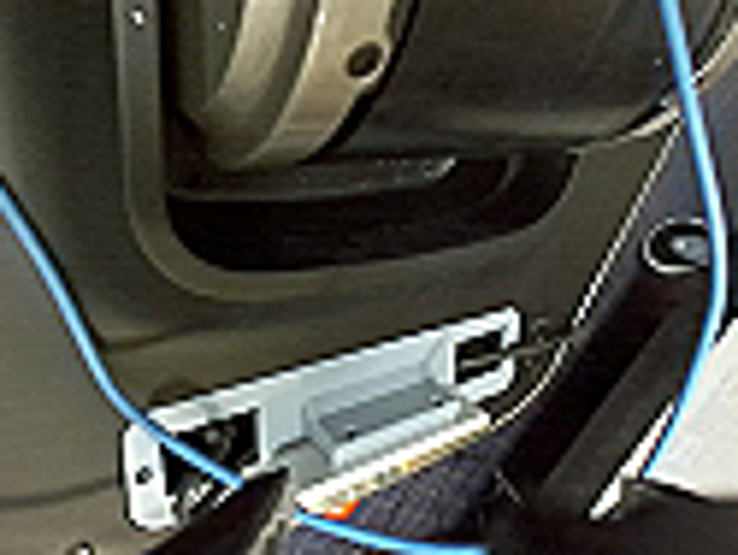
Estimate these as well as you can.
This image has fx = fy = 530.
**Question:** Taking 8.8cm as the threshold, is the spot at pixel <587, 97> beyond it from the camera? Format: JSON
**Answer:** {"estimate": true}

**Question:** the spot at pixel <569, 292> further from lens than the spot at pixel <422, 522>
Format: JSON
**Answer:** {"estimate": false}

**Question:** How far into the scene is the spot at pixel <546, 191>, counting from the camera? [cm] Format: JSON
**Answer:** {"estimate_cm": 25.8}

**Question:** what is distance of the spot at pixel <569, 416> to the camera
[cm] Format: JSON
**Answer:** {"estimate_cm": 118.6}

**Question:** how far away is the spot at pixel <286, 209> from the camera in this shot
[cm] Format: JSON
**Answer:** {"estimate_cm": 22.8}

